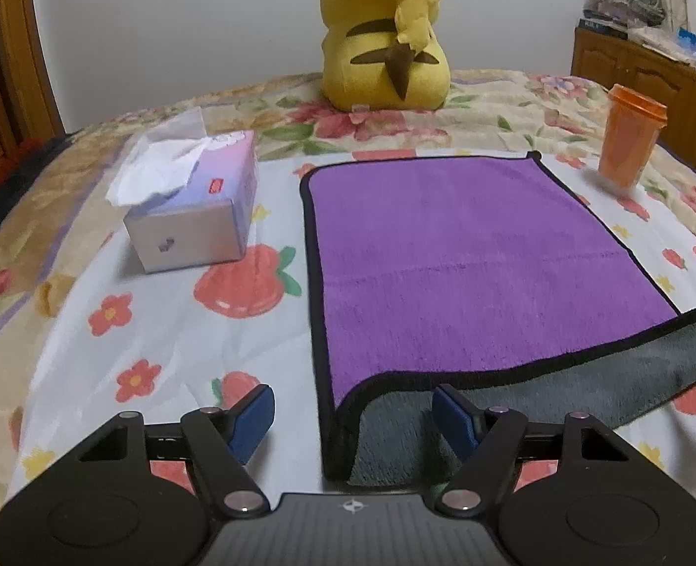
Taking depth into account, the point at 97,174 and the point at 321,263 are 45cm apart.
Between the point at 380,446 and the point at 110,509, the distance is 12cm.
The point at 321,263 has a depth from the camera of 26cm.
